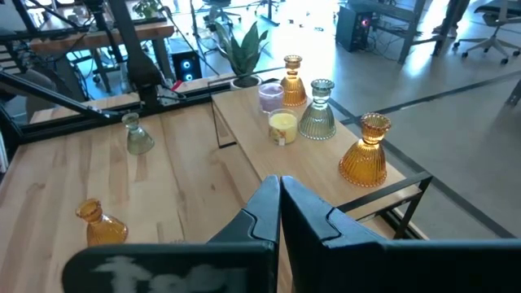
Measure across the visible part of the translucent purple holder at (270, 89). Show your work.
Actual size: about 4.4 cm
Edge pixels: (259, 98), (282, 98)
Size in the image = 282 - 259 = 23 px
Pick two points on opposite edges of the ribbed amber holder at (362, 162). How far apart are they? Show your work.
Actual size: about 10.0 cm
Edge pixels: (361, 185), (367, 113)
Size in the image = sqrt((367 - 361)^2 + (185 - 113)^2) = 72 px
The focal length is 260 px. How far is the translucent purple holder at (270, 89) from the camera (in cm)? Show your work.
Depth = focal length * actual size / size in the image = 260 * 4.4 / 23 = 49.7 cm
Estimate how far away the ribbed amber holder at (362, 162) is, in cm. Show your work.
Depth = focal length * actual size / size in the image = 260 * 10.0 / 72 = 36.1 cm
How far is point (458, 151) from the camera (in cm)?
190.9
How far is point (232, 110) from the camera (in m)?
0.537
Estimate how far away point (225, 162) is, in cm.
63.0
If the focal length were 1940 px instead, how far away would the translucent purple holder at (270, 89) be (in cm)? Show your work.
Depth = focal length * actual size / size in the image = 1940 * 4.4 / 23 = 371.1 cm
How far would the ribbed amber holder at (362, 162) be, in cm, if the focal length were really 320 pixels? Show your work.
Depth = focal length * actual size / size in the image = 320 * 10.0 / 72 = 44.4 cm
